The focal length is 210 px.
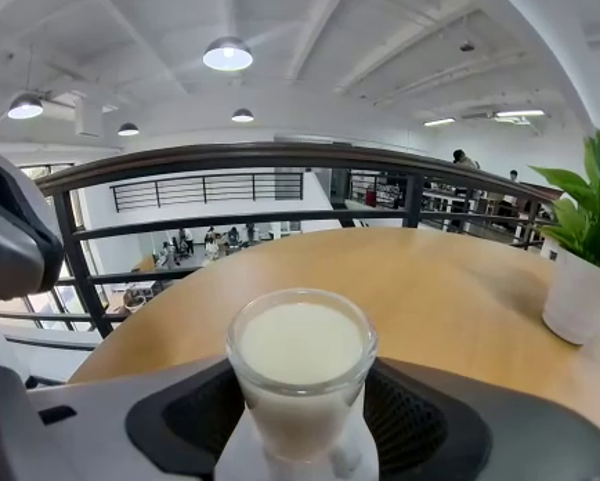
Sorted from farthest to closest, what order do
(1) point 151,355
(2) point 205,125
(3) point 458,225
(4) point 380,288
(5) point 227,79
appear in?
(2) point 205,125
(5) point 227,79
(3) point 458,225
(4) point 380,288
(1) point 151,355

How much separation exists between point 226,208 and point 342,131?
150.75 inches

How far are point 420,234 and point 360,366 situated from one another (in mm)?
547

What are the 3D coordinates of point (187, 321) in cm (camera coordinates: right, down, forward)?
(-11.5, 8.0, 18.8)

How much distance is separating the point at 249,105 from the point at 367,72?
289.0cm

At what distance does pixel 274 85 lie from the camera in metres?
4.678

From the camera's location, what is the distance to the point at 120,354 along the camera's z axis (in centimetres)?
13.6

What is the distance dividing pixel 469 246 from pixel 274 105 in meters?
5.773

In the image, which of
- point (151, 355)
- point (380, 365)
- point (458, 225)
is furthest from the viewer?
point (458, 225)

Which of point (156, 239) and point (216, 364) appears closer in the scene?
point (216, 364)

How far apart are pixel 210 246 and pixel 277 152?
14.738 ft

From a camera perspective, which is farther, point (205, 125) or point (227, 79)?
point (205, 125)

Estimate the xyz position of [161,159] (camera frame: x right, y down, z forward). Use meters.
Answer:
(-0.407, -0.244, 0.541)

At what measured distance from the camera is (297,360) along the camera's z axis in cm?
6.6

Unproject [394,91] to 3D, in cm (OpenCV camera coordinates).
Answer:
(231.3, -376.9, 443.5)

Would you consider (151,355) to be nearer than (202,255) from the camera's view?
Yes

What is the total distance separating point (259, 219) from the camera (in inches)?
25.97

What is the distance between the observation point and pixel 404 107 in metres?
5.180

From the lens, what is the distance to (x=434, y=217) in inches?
32.40

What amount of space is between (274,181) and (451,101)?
16.904 ft

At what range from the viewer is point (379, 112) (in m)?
5.226

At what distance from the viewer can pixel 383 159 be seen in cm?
67.8

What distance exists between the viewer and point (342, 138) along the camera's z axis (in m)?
5.480
